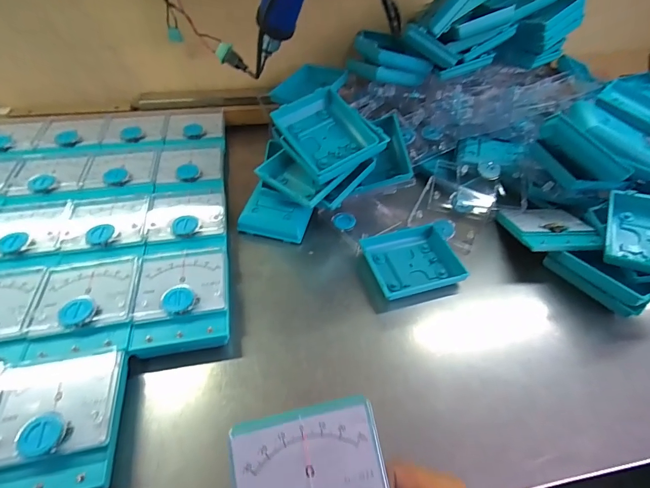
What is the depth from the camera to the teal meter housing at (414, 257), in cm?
46.6
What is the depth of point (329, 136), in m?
0.449
